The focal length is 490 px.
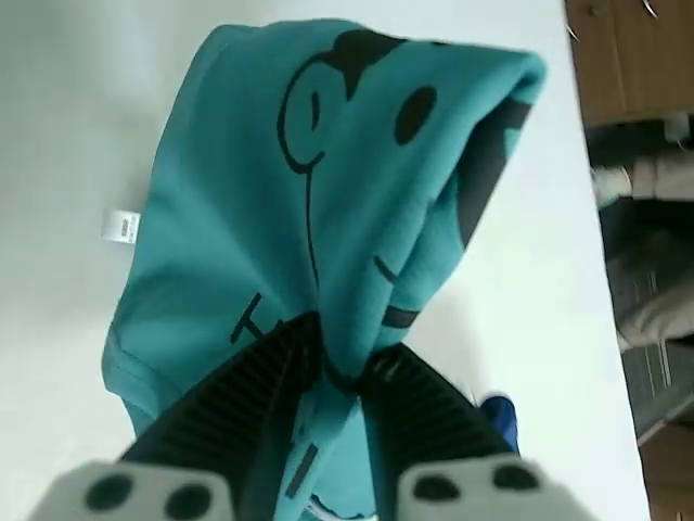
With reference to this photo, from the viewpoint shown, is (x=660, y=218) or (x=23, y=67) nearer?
(x=23, y=67)

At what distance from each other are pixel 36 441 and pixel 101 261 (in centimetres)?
10.0

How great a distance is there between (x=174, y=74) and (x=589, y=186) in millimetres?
321

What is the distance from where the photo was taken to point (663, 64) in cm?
107.8

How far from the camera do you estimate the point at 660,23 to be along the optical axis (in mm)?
1057

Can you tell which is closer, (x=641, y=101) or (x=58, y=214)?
(x=58, y=214)

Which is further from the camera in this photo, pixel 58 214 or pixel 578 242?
pixel 578 242

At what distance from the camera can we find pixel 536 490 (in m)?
0.07

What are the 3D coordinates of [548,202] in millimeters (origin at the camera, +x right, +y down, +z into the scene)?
(149, -45, 381)

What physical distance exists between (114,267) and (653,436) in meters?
1.69

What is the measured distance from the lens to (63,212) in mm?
246

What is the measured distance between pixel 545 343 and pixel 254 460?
0.36 meters

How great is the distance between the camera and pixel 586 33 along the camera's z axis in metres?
1.21

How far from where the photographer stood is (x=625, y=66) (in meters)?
1.15

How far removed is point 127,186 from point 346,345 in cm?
19.4

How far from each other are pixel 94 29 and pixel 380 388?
23.5 cm

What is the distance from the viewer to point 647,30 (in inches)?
42.71

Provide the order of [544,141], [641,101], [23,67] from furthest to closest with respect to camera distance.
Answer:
[641,101], [544,141], [23,67]

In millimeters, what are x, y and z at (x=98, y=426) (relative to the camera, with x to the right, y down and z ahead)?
(-140, 90, 267)

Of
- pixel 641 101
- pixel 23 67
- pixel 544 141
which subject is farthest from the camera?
pixel 641 101

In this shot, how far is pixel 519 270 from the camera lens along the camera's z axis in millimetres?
379

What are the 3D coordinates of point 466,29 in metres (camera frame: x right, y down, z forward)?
(0.073, -0.153, 0.325)

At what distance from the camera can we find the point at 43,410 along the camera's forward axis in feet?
0.84
